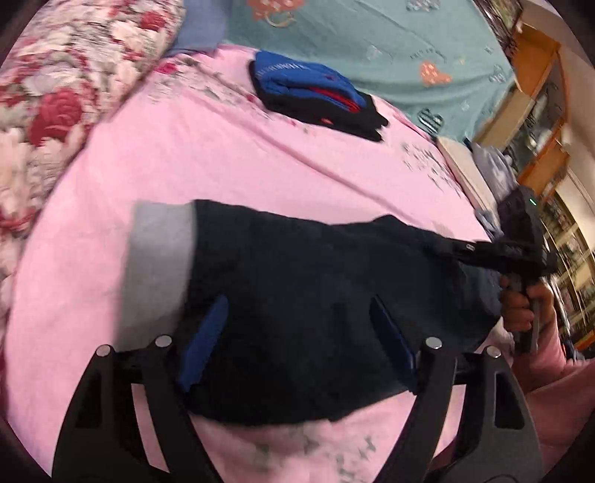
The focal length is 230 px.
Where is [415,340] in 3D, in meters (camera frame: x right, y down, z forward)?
(0.045, 0.040, 0.072)

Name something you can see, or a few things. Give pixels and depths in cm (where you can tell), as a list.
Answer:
- floral quilt [55,93]
- grey waistband [158,256]
- pink sheet [208,156]: 22.3 cm

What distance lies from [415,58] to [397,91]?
14.7cm

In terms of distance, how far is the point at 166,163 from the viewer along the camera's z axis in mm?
195

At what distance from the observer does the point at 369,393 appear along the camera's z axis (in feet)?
0.38

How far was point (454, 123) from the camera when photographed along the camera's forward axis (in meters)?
0.76

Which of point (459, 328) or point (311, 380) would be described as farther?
point (459, 328)

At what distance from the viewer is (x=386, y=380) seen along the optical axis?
0.12 meters

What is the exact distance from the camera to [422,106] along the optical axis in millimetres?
695

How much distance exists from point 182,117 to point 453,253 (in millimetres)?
368

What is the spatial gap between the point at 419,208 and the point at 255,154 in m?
0.28

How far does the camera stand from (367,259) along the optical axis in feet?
0.59

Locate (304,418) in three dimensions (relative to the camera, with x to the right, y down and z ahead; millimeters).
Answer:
(4, 101, 97)

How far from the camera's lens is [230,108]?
0.29 m

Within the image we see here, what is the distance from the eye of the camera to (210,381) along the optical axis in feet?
0.31

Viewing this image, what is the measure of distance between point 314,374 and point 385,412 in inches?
2.68

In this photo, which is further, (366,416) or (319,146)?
(319,146)

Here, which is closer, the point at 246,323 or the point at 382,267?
the point at 246,323
